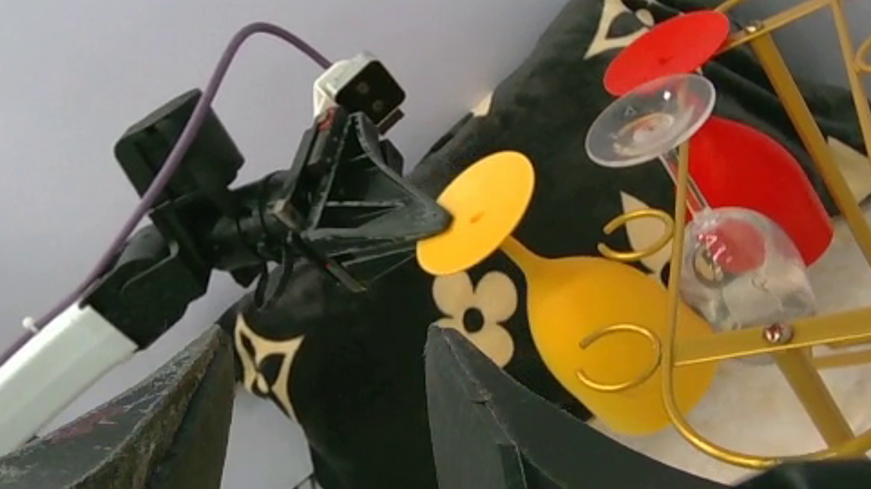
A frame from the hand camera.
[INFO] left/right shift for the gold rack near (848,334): 6.5 inches right
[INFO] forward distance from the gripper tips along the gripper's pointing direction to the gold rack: 1.6 inches
